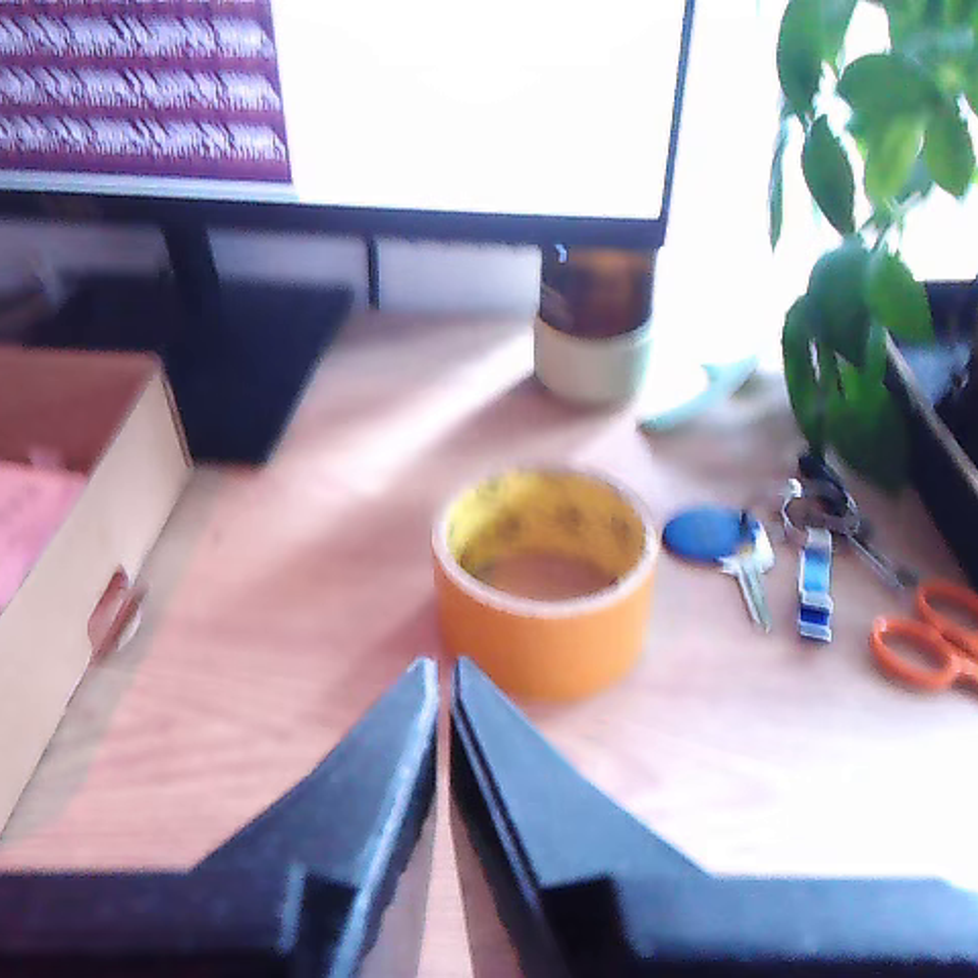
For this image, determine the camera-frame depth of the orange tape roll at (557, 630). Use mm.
339 millimeters

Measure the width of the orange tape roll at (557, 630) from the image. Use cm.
8 centimeters

